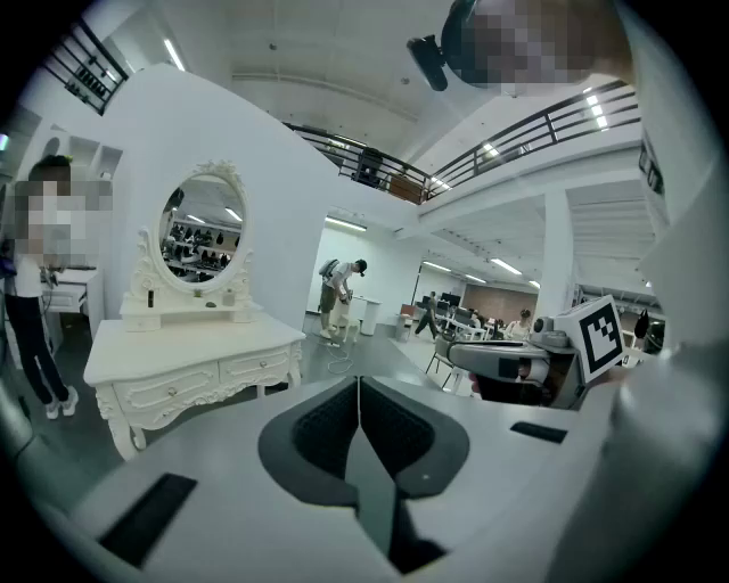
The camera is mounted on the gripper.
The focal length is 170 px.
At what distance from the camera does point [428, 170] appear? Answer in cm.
418.7 cm

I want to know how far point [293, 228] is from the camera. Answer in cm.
119.9 cm

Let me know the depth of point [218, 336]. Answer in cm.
63.9 cm

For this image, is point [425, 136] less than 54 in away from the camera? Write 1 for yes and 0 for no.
0

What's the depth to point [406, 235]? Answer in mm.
3838 mm

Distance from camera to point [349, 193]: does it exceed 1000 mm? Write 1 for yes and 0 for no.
1

